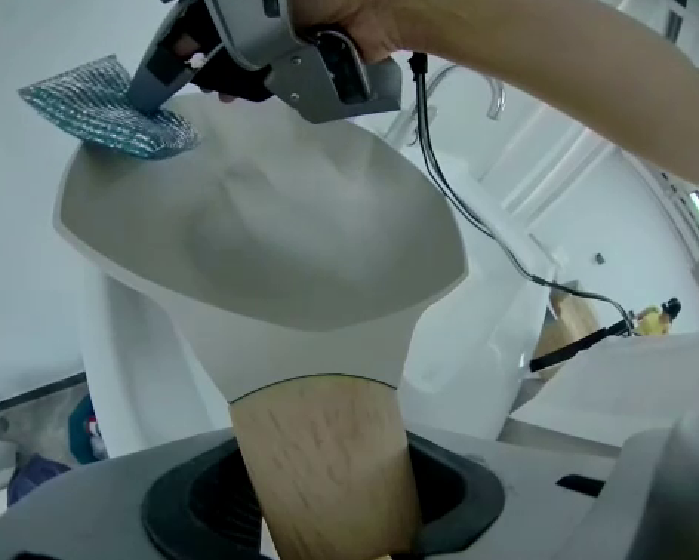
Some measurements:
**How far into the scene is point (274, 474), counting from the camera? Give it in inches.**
2.4

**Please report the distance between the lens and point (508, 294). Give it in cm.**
45.5

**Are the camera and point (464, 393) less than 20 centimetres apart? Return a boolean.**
False

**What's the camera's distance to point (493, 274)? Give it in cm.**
47.3

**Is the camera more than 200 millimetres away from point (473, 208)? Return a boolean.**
True

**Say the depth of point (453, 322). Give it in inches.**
14.1

